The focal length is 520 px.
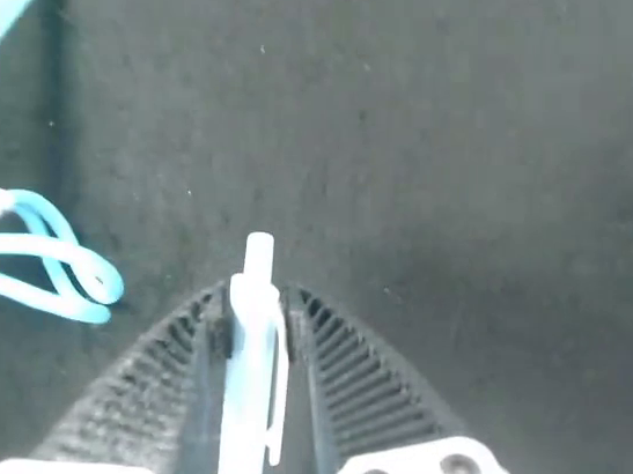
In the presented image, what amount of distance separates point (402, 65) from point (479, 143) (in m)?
0.05

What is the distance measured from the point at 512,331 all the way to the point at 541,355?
1.3 cm

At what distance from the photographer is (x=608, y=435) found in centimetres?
18.5

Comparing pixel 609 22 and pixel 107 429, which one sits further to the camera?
pixel 609 22

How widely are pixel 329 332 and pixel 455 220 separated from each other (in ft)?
0.36

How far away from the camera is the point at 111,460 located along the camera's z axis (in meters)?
0.08

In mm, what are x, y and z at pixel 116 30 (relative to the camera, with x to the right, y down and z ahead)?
(-90, -93, 235)

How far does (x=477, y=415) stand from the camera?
0.616 ft

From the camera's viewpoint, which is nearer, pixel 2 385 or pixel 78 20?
pixel 2 385

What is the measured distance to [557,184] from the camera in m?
0.21

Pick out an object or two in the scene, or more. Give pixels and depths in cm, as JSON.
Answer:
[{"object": "black cloth", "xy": [453, 135], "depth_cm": 21.9}, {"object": "light blue pen", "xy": [252, 310], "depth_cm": 13.0}]

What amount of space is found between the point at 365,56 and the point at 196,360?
0.17 metres

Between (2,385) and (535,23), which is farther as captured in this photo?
(535,23)

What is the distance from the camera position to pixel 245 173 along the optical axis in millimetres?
215

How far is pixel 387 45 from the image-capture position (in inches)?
9.13

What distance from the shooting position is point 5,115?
22.3cm

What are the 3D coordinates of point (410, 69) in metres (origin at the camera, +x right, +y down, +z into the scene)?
(0.041, -0.073, 0.228)

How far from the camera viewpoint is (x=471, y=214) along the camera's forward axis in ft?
0.69
